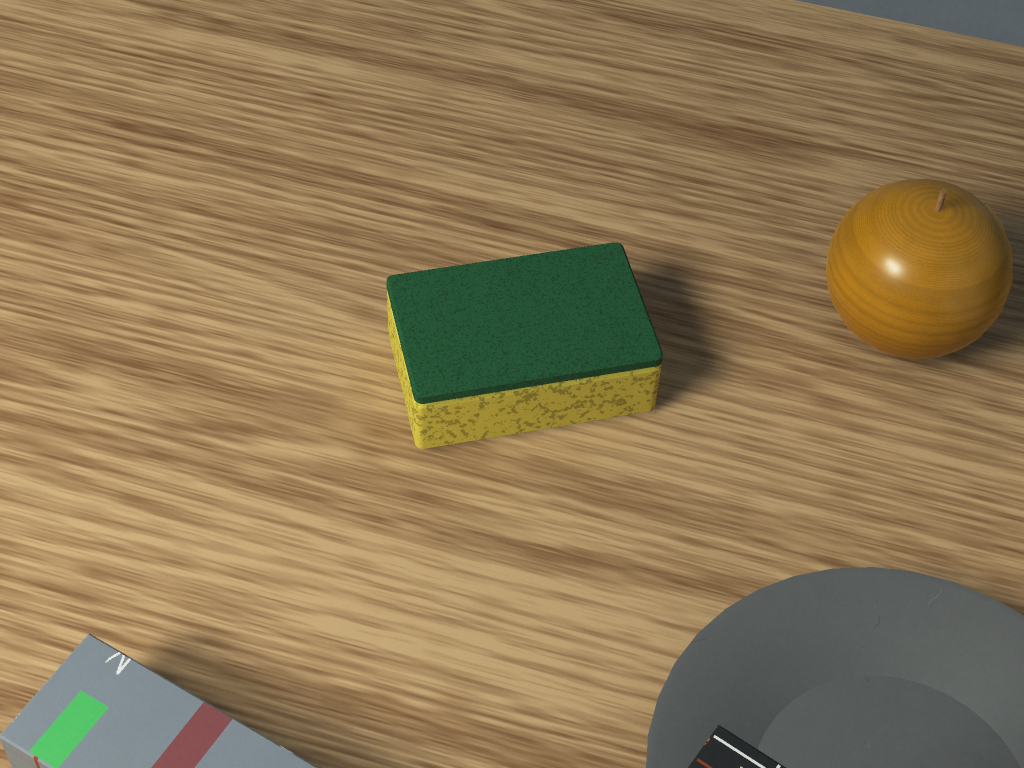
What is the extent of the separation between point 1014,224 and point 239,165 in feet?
1.158

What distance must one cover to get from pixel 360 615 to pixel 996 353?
29.3cm

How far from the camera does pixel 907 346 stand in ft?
2.205

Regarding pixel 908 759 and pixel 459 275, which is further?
pixel 459 275

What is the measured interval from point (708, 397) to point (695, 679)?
0.141 meters

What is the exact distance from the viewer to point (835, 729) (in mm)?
589

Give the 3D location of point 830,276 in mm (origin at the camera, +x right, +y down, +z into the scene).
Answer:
(131, -44, 685)

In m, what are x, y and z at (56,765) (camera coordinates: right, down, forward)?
(-0.147, 0.123, 0.537)

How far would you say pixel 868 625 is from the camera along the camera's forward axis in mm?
607

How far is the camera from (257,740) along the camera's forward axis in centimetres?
54.5

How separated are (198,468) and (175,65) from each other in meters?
0.242

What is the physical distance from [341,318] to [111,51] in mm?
208

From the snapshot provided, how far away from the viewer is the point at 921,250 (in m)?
0.653

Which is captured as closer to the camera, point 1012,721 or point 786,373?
point 1012,721

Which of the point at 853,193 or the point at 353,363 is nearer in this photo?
the point at 353,363

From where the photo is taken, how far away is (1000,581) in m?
0.635

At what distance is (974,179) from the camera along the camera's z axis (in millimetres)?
772

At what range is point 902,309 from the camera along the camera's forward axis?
659 millimetres

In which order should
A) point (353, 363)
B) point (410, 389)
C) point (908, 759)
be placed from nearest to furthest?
1. point (908, 759)
2. point (410, 389)
3. point (353, 363)

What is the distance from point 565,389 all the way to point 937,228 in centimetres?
15.9

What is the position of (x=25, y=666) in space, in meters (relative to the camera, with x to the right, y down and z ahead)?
(-0.175, 0.101, 0.598)

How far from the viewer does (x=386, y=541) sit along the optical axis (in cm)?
63.7

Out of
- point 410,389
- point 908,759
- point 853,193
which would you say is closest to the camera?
point 908,759
